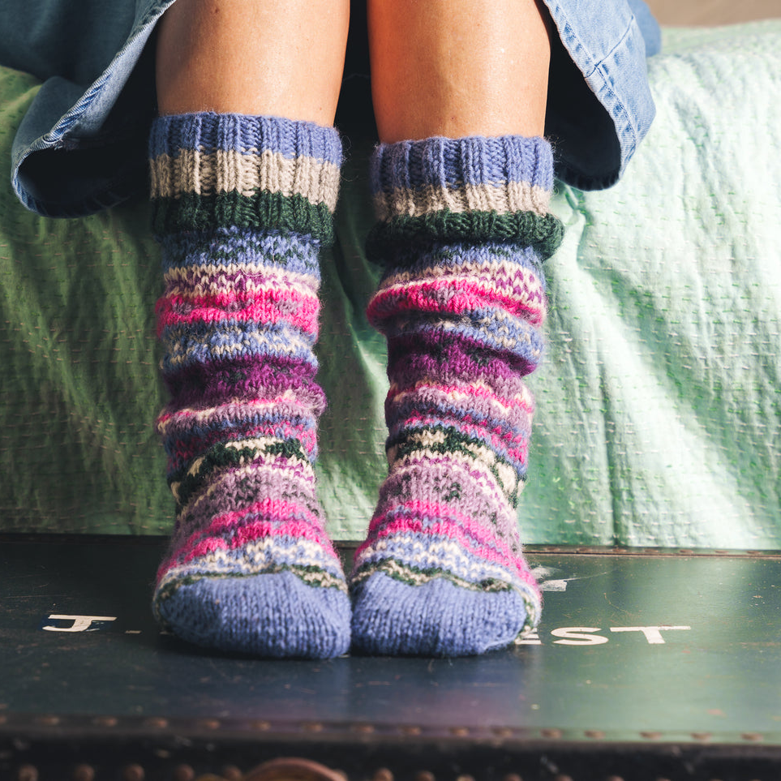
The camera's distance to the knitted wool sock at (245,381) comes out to 0.618 m.
